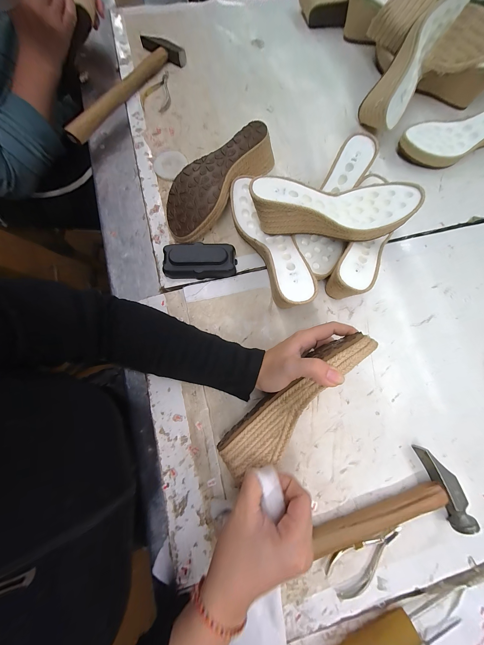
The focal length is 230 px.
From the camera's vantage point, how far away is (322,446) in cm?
29.9

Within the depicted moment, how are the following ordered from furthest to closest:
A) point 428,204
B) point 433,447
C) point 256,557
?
point 428,204, point 433,447, point 256,557

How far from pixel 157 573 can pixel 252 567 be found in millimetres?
169

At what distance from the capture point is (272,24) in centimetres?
48.0

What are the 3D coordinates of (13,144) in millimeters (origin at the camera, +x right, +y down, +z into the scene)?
(-419, -326, 416)

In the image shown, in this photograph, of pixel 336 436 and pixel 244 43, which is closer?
pixel 336 436

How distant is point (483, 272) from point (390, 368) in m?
0.237

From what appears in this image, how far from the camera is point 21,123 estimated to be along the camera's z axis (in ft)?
1.346

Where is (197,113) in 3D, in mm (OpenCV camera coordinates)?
(-87, -405, 439)

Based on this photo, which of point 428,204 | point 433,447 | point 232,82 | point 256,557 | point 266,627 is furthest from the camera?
point 232,82

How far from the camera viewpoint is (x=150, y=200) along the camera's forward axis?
0.374 m

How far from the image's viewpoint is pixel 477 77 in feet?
1.288

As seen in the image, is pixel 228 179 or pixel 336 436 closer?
pixel 336 436

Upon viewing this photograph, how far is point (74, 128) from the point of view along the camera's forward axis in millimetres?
366

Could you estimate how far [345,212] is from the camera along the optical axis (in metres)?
0.313

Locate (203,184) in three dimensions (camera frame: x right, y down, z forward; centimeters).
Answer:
(-5.7, -20.5, 33.6)

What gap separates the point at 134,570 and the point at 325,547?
223mm

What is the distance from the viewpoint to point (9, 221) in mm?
624

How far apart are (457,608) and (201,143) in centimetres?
73.4

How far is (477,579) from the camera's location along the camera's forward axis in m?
0.265

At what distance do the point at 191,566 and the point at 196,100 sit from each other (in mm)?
733

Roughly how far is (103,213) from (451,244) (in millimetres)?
589

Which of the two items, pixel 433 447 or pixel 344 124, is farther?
pixel 344 124
